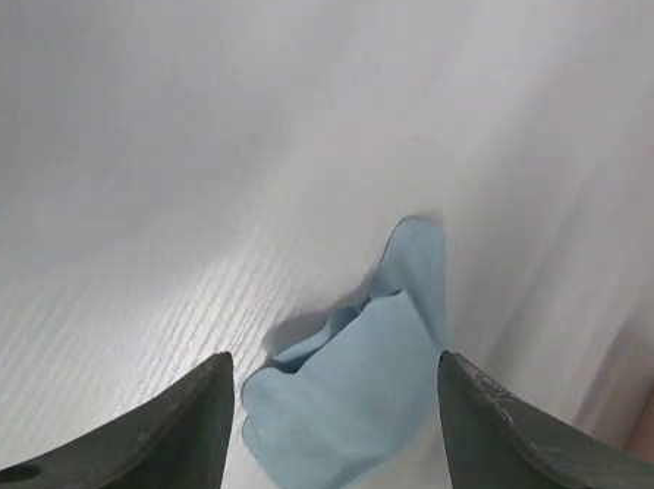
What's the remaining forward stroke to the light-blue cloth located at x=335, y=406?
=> roughly 1.2 inches
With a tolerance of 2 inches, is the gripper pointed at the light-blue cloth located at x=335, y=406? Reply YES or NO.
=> NO
